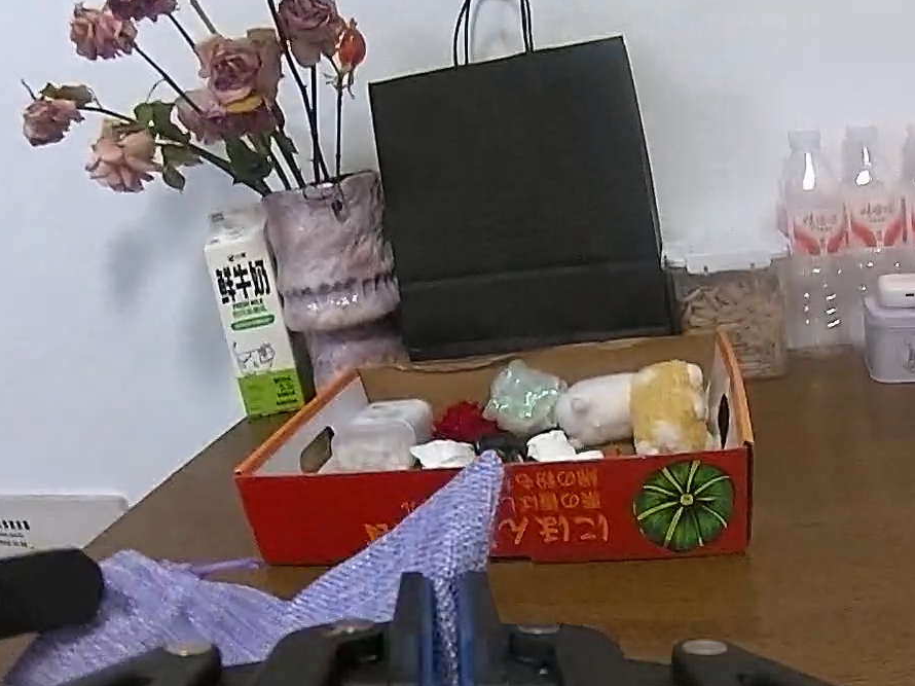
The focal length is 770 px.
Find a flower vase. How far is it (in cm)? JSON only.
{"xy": [335, 264], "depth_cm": 74.1}
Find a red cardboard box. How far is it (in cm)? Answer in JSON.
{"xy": [626, 505], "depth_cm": 43.0}
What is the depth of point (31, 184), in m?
0.968
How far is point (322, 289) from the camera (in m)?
0.753
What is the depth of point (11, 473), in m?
1.204
